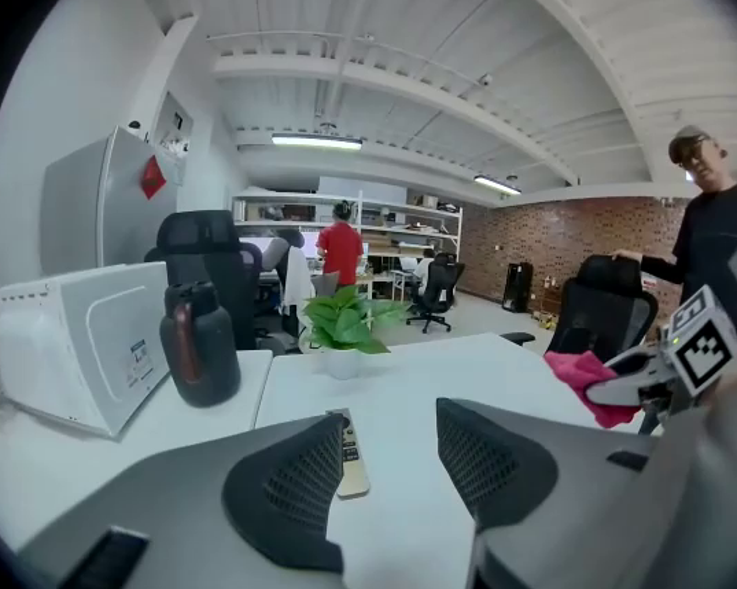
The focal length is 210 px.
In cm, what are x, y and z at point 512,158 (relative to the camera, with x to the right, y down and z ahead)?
(240.4, -237.0, 268.5)

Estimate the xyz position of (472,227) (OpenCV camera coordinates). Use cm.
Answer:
(288.2, -191.1, 520.9)

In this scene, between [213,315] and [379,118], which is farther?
[379,118]

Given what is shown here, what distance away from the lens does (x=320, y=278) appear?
1.553m

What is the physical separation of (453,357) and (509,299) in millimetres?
4583

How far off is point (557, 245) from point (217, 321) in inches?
199.66

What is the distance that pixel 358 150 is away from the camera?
302.9cm

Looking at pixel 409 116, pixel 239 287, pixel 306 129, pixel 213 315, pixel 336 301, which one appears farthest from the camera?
pixel 306 129

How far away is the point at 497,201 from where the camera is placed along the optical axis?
4.243 meters

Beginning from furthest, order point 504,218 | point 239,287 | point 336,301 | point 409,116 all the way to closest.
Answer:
point 504,218 > point 409,116 > point 239,287 > point 336,301

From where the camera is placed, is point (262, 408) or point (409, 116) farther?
point (409, 116)

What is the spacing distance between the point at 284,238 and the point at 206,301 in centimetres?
126.3

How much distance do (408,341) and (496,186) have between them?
3239mm

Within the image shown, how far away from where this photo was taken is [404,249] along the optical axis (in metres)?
3.452

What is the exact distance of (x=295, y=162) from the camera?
3.139 metres

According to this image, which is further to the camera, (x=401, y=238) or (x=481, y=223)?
(x=481, y=223)

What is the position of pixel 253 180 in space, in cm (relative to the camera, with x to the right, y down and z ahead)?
(-236.8, -230.9, 368.1)

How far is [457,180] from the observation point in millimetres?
3879

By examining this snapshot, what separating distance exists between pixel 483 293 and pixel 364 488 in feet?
18.667

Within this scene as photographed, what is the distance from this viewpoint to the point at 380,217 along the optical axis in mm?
3393

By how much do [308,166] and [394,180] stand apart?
1.617m

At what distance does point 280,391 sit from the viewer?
0.400 metres

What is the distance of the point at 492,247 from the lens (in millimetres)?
4700
